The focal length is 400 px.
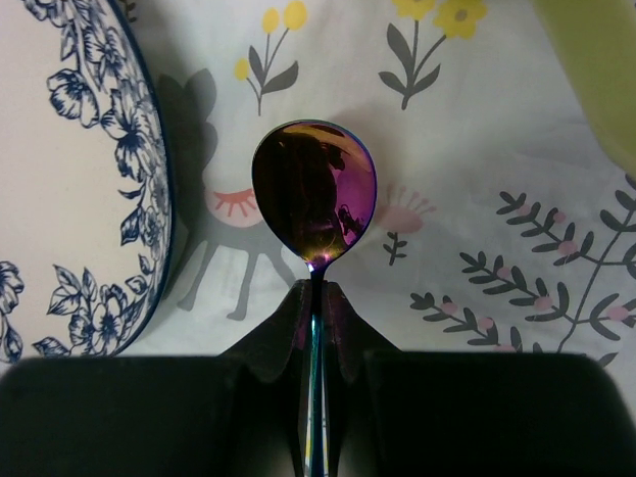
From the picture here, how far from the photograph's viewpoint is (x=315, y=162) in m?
0.125

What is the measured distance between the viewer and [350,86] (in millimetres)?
132

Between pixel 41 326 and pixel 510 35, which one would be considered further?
pixel 41 326

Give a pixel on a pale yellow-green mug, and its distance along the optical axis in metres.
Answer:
(596, 73), 0.113 metres

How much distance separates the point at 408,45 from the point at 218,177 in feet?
0.273

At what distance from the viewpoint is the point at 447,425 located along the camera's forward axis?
0.030m

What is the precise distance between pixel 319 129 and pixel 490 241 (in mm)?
70

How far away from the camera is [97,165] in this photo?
0.550 feet

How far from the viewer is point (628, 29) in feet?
0.354

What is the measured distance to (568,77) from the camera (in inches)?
4.55

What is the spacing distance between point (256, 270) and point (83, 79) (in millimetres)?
101

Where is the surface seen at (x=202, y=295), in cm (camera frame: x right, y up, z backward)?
(-5.1, -2.5, -18.0)

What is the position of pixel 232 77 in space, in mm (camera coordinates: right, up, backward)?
(-31, 58, -142)

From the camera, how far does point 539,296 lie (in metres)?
0.140

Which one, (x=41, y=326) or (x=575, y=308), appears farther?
(x=41, y=326)

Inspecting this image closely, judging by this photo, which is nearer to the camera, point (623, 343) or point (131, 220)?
point (623, 343)

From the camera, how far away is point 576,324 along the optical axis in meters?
0.140

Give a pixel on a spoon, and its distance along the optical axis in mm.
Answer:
(313,190), 127 mm

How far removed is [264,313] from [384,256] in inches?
2.29
